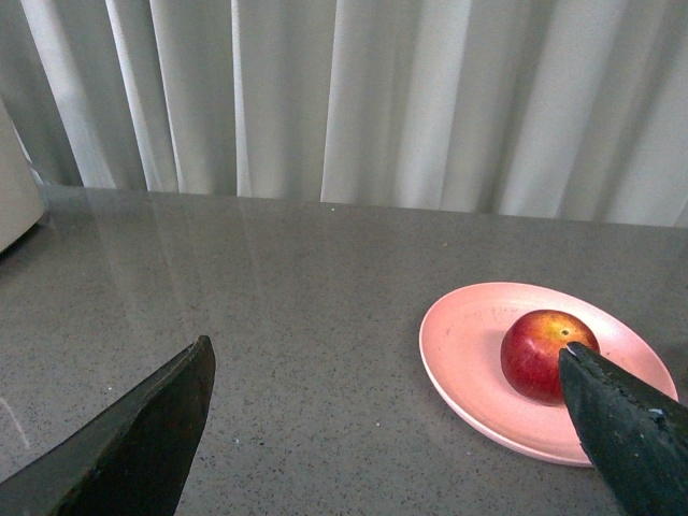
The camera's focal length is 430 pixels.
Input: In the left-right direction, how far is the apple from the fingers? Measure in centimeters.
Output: right: 15.2
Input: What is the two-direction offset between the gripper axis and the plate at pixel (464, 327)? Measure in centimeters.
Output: right: 12.4 and down: 22.3
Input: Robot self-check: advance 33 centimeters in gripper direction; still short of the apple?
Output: No.
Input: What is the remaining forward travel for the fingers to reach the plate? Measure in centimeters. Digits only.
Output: 29.1
